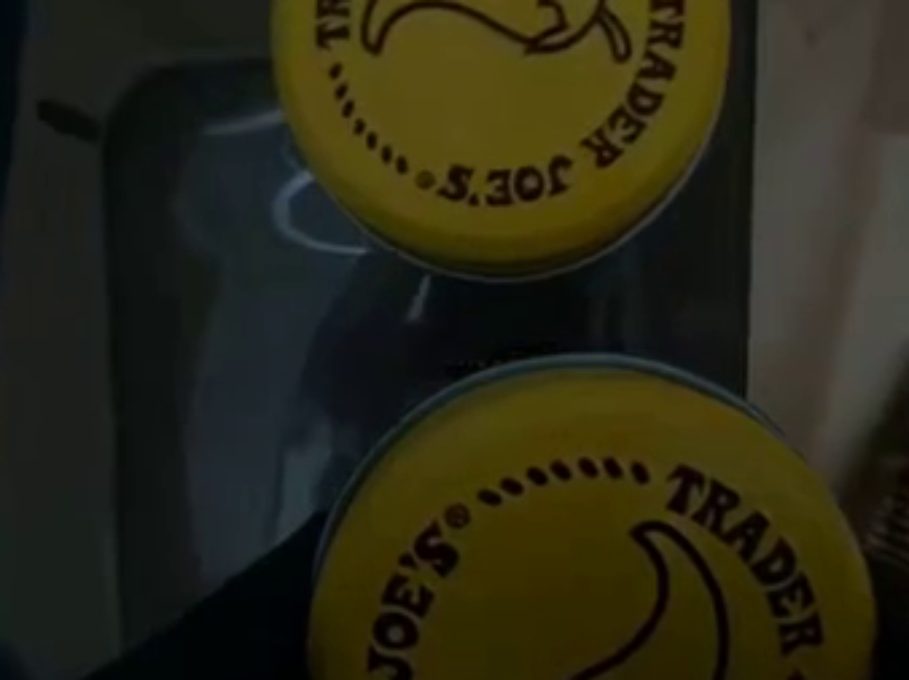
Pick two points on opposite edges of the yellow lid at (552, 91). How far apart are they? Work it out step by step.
True span ≈ 4.0 cm
Opposite edges: (281, 91), (722, 91)
Apparent span = 722 - 281 = 441 px
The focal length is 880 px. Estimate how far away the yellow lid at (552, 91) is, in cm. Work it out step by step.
Distance from the camera = focal length · true span / apparent span = 880 · 4.0 / 441 = 8.0 cm
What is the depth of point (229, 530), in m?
0.205
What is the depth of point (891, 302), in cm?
19.8
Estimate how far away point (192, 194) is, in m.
0.200
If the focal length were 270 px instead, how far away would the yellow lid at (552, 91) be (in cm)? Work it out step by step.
Distance from the camera = focal length · true span / apparent span = 270 · 4.0 / 441 = 2.4 cm
